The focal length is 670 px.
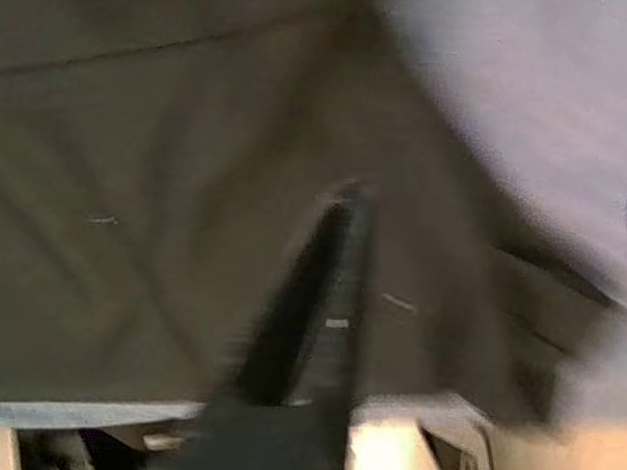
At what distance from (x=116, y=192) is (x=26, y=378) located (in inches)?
2.51

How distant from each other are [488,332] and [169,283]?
90 millimetres

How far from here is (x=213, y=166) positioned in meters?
0.178

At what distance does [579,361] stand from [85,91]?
154 millimetres

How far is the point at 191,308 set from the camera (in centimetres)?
19.4

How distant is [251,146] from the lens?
0.575ft

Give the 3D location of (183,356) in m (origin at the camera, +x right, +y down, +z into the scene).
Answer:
(-0.035, 0.033, 0.198)

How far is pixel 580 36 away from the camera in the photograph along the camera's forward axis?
15.8 centimetres

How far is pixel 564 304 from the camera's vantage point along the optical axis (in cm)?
18.5

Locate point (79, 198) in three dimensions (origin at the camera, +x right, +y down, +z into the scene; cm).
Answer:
(-6.0, -1.0, 19.1)

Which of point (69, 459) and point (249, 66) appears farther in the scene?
point (69, 459)

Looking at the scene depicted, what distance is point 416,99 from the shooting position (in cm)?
17.6

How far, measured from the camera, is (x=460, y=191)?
7.11 inches

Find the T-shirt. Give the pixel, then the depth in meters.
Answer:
[43,141], 0.188 meters

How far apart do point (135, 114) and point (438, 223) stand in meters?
0.084

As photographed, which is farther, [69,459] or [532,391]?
[69,459]

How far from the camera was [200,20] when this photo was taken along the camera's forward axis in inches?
7.00
